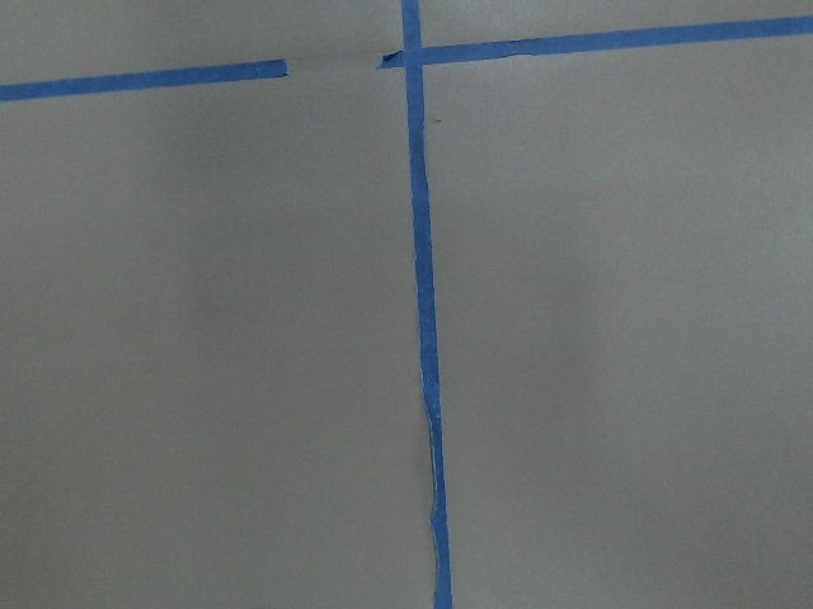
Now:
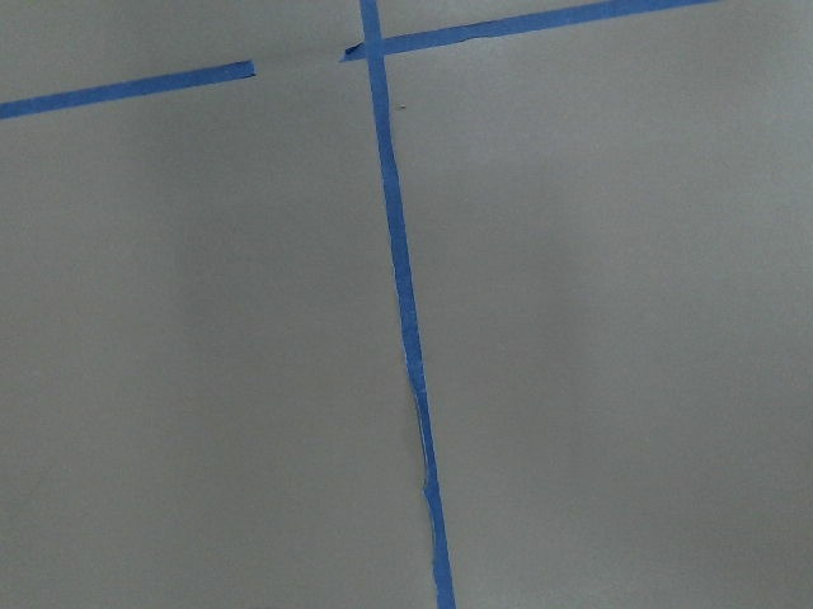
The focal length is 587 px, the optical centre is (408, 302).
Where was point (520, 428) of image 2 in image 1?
[535, 462]
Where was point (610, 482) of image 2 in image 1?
[624, 525]
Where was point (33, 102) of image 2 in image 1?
[53, 84]
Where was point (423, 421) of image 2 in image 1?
[435, 448]
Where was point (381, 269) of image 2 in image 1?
[403, 286]
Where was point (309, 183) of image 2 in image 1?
[335, 191]
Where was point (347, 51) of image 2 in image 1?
[385, 58]
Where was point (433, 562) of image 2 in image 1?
[435, 594]
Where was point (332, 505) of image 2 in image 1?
[334, 528]
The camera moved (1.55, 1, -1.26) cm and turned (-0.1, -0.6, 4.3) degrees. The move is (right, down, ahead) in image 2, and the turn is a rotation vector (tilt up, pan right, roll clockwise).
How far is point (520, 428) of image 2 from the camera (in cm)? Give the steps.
Same point in image 1: (535, 462)
Lens distortion: small
Without the rotation = (535, 462) rotated by (0.1, 0.6, -4.3) degrees = (553, 451)
Disparity in x = 553 − 520 = 33 px
Pixels from centre = 553 − 408 = 145 px
Depth = (focal length × move right − pixels from centre × move ahead) / disparity = (587 × 1.55 − 145 × (-1.26)) / 33 = (909.85 − (-182.7)) / 33 = 1092.55 / 33 = 33.1 cm
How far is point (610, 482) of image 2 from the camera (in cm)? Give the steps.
Same point in image 1: (624, 525)
Lens distortion: small
Without the rotation = (624, 525) rotated by (0.1, 0.6, -4.3) degrees = (647, 508)
Disparity in x = 647 − 610 = 37 px
Pixels from centre = 647 − 408 = 239 px
Depth = (focal length × move right − pixels from centre × move ahead) / disparity = (587 × 1.55 − 239 × (-1.26)) / 37 = (909.85 − (-301.14)) / 37 = 1210.99 / 37 = 32.7 cm
